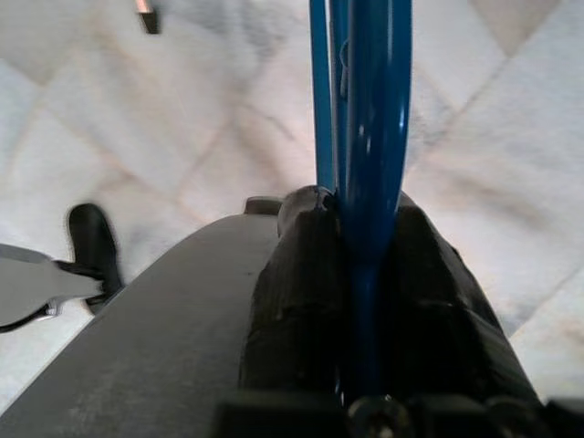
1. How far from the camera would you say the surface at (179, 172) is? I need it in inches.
about 23.9 in
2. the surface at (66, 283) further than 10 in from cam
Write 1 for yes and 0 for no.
1
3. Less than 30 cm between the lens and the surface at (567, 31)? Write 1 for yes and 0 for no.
0
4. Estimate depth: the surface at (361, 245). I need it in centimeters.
about 6.6 cm
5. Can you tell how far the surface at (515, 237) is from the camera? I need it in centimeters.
about 63.4 cm
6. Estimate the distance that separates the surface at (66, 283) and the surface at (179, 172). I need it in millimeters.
about 234 mm
